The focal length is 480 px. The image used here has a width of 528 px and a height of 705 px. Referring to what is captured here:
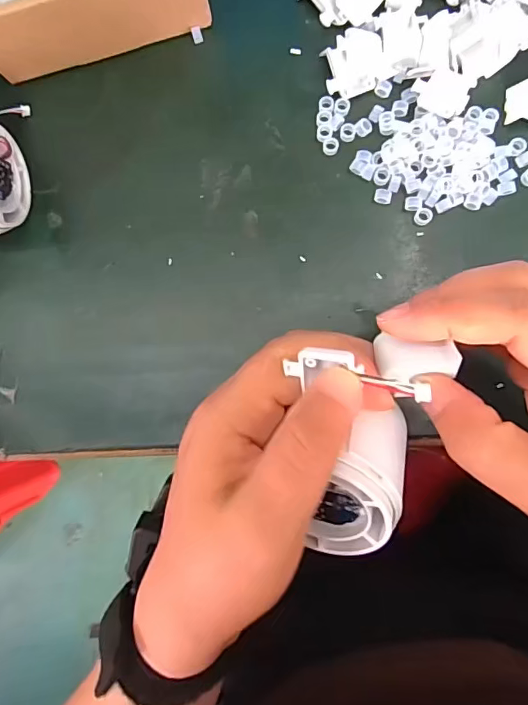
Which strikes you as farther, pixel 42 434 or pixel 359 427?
pixel 42 434

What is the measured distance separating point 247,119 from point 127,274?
11.3 centimetres

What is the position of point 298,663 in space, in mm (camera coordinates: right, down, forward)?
(22, 195, 336)

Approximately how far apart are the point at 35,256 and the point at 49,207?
1.15 inches

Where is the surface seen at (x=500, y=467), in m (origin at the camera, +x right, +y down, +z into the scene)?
(0.079, 0.037, 0.166)

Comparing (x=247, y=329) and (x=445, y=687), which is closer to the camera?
(x=247, y=329)

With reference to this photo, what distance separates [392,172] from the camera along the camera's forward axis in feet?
0.818

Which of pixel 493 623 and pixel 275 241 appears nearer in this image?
pixel 275 241

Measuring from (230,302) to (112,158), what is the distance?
4.34 inches

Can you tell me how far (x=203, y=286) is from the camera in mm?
260

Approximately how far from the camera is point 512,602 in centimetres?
36.0

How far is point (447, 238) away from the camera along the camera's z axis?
251 millimetres

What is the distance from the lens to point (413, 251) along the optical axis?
25.3 centimetres

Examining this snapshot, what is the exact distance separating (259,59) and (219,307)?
0.149 meters

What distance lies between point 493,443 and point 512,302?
0.159 ft

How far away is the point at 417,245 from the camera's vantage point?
0.252 meters

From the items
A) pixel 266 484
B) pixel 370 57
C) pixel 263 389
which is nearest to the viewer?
pixel 266 484

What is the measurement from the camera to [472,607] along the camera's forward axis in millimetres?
345

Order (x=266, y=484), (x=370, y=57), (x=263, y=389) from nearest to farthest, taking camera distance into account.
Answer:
1. (x=266, y=484)
2. (x=263, y=389)
3. (x=370, y=57)

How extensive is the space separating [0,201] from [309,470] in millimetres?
214

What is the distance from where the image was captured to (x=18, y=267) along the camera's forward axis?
0.873 ft

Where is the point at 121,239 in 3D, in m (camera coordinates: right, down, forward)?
(-0.081, -0.066, 0.263)

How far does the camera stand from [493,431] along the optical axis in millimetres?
167
